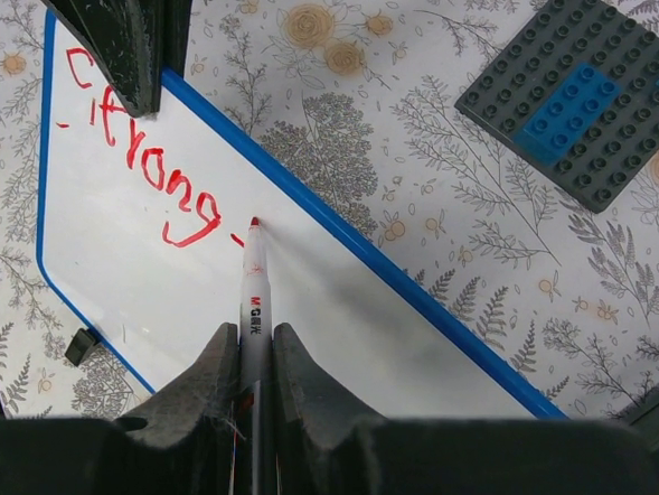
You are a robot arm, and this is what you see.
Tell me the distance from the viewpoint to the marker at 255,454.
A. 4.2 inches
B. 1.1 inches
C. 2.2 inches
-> A. 4.2 inches
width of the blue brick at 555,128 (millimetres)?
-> 31 millimetres
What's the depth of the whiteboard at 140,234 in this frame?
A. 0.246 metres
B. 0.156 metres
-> A. 0.246 metres
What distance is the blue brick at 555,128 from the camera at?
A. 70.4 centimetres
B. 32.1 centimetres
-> B. 32.1 centimetres
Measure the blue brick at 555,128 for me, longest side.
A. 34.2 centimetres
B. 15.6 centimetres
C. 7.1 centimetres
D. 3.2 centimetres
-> C. 7.1 centimetres
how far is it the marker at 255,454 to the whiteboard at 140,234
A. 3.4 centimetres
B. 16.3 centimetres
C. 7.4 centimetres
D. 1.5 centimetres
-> B. 16.3 centimetres
